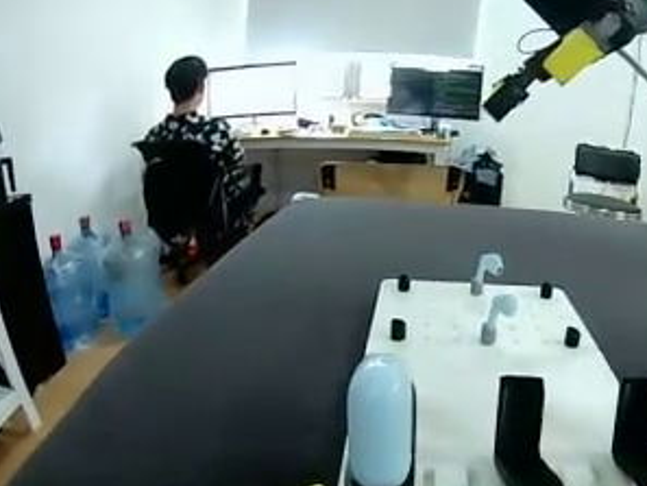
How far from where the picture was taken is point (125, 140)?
2367 millimetres

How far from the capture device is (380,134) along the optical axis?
7.402ft

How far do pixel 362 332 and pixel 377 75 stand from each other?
8.496 feet

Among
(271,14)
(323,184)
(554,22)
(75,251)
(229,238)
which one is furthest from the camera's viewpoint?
(271,14)

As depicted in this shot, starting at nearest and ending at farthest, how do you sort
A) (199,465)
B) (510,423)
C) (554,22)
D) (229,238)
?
(510,423) < (199,465) < (554,22) < (229,238)

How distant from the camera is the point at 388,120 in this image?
255.4 centimetres

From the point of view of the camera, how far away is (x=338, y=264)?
1.500 ft

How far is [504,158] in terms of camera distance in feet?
8.48

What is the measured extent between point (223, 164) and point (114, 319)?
0.83 meters

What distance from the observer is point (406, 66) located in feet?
8.56

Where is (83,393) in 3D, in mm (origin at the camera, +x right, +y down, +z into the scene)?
(-169, 89, 270)

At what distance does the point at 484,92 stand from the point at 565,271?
2386 mm

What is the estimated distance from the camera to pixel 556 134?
2470 mm

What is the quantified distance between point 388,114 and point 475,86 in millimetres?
523

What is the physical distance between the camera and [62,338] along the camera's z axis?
1.73 m

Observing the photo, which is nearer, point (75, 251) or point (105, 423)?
point (105, 423)

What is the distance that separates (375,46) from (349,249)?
245.5cm

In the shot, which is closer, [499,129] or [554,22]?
[554,22]

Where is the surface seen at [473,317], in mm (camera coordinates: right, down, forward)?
(111, 54, 324)

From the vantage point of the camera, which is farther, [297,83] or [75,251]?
[297,83]

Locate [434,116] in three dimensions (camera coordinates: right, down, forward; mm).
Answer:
(593, -732, 2503)

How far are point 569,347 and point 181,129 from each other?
2.00m

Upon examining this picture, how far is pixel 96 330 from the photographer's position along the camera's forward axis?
6.240 ft
